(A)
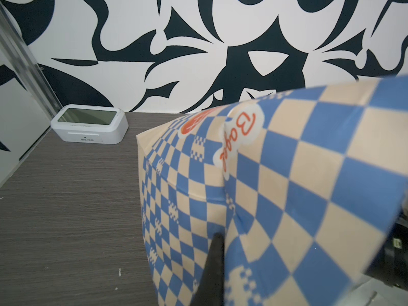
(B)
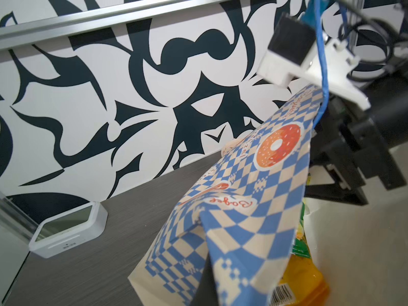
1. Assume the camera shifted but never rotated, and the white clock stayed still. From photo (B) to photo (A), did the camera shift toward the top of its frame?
no
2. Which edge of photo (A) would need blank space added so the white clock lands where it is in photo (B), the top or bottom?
top
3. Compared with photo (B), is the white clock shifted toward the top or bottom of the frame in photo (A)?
top
